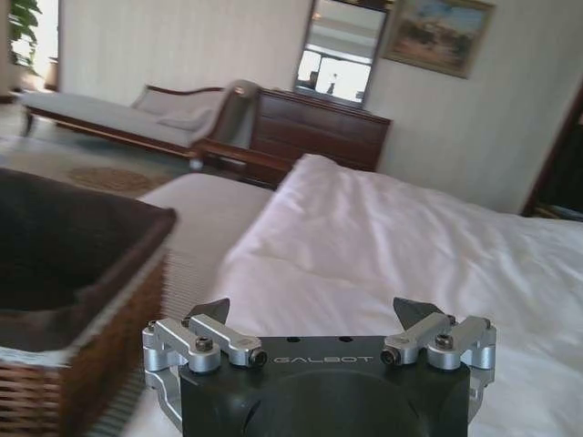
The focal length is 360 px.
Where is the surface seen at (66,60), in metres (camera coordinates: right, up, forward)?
(-2.222, 1.601, 3.495)

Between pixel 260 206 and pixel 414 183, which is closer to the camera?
pixel 260 206

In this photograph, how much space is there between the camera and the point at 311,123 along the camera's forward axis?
3047mm

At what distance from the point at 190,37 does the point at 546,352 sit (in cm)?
369.1

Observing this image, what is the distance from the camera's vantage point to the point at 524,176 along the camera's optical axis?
3.447m

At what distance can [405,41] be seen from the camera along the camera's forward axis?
125.76 inches

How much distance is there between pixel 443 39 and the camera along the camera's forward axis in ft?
10.371

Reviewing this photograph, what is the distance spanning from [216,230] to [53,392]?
796mm

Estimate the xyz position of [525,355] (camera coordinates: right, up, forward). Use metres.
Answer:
(0.305, -0.174, 0.468)

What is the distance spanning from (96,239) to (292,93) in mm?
2857

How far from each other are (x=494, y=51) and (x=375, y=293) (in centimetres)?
347.8

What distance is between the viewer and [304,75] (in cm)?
334.0

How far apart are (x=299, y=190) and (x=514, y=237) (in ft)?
2.525

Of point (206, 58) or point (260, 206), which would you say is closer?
point (260, 206)

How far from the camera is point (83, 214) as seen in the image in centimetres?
56.6

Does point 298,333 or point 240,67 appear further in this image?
point 240,67

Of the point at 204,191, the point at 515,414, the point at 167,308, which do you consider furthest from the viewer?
the point at 204,191

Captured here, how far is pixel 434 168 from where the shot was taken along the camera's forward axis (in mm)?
3524

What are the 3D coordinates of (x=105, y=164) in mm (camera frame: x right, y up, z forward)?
(-1516, 480, 2893)

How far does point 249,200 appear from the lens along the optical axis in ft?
4.720

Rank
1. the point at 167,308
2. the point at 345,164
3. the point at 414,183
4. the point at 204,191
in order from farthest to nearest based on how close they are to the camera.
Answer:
the point at 414,183
the point at 345,164
the point at 204,191
the point at 167,308

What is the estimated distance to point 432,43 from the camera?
3177 millimetres

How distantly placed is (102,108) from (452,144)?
10.501 ft
